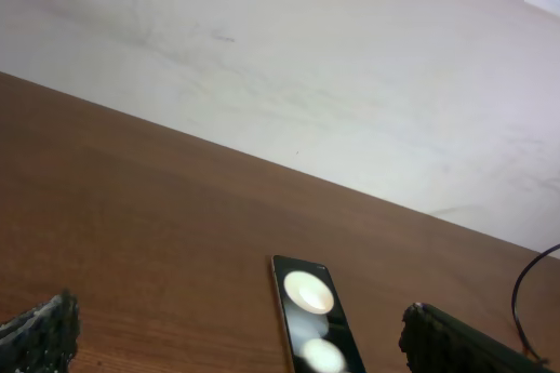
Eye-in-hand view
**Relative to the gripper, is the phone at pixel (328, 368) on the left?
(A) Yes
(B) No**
(B) No

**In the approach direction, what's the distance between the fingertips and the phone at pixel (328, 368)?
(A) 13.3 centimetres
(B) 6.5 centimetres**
(A) 13.3 centimetres

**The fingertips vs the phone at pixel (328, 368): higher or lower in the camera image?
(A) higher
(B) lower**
(A) higher

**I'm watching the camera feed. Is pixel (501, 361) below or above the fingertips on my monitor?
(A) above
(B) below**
(B) below

